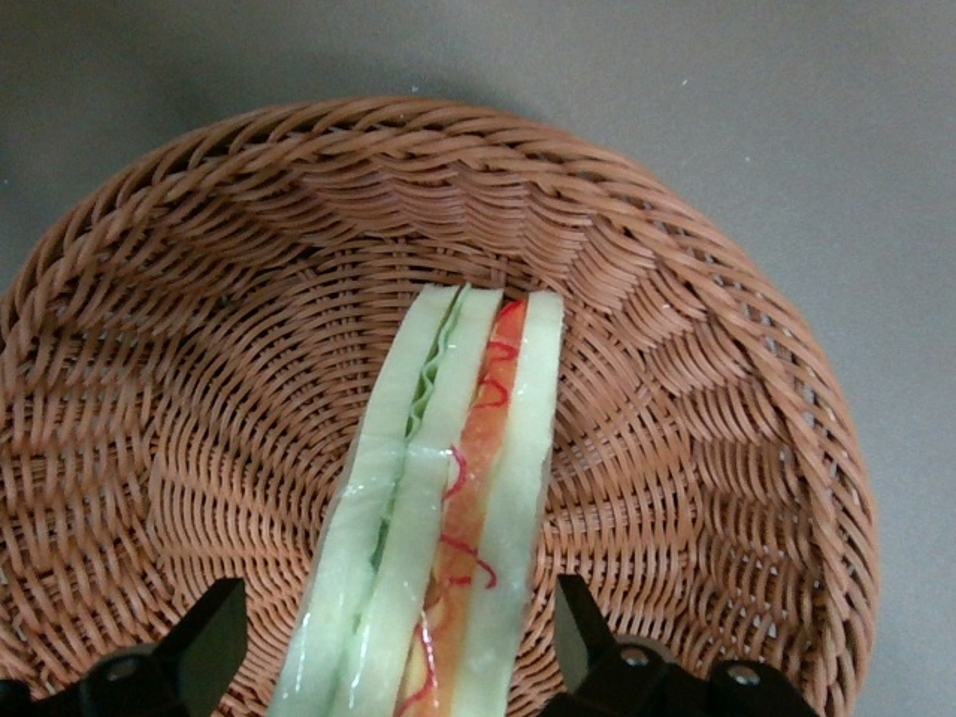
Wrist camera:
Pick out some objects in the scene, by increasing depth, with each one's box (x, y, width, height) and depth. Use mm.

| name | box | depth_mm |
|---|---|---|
| wrapped sandwich | [269, 285, 294, 432] | 129 |
| brown wicker basket | [0, 99, 878, 617] | 216 |

